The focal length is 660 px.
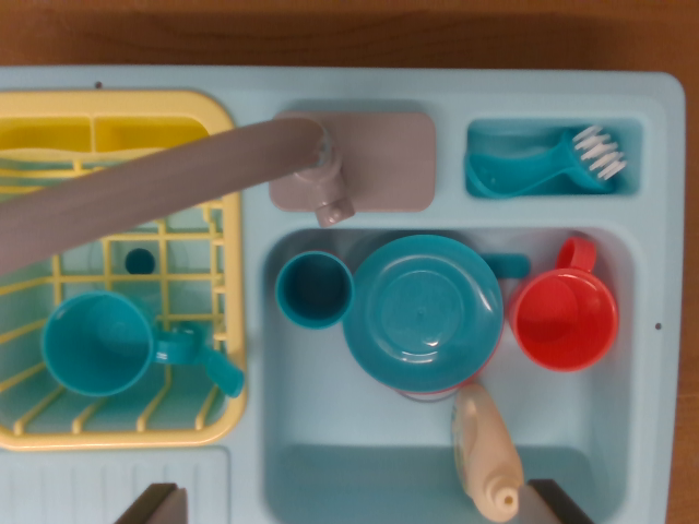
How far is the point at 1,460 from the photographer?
0.994ft

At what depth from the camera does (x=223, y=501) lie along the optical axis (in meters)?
0.309

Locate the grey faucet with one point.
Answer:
(163, 179)

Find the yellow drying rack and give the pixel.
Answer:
(218, 426)

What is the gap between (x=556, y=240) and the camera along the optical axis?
1.119 feet

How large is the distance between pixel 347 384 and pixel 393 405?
0.027 metres

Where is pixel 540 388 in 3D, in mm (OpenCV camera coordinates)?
(99, 65, 358)

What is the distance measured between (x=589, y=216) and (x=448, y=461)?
5.82 inches

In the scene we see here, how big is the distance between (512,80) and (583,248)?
8.8 cm

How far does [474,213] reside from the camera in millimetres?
303

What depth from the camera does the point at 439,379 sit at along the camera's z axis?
1.102ft

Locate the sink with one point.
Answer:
[360, 469]

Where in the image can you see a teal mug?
[98, 342]

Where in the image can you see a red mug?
(565, 317)

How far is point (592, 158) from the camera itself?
1.013 feet

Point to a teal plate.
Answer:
(423, 313)

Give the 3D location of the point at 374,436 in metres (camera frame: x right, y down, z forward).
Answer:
(0.011, 0.090, 0.357)

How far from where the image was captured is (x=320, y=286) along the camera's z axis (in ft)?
1.088

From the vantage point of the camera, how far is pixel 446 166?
299 millimetres
